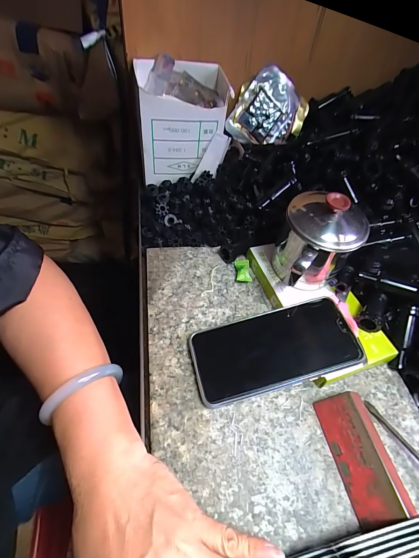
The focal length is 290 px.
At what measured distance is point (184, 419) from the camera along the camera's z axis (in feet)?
0.829

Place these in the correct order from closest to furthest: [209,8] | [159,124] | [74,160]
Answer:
[209,8] < [159,124] < [74,160]

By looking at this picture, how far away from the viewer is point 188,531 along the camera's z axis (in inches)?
7.24

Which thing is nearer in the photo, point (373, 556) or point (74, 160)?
point (373, 556)

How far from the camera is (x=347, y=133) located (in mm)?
402

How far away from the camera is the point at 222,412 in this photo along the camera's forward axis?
26.0cm

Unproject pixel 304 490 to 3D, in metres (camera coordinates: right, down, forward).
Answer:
(0.077, 0.171, 0.231)

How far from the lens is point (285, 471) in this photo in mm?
238

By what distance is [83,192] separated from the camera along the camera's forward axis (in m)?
0.997

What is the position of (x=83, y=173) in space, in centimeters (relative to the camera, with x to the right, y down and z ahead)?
(-40.5, -34.2, 92.5)

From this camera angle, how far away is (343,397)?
0.258m

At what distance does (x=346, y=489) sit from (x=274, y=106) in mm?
496

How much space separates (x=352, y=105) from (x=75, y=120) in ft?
2.365

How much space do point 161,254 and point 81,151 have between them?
0.753 metres

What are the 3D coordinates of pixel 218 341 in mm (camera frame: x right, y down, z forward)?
(9, 63, 288)

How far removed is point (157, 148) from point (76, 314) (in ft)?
0.878

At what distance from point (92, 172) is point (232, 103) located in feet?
2.057

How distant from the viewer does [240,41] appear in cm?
44.2

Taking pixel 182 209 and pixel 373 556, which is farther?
pixel 182 209

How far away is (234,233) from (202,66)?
0.241 metres

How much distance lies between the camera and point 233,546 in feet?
0.633

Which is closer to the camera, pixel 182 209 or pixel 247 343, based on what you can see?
pixel 247 343

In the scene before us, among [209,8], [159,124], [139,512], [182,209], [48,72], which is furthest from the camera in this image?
[48,72]
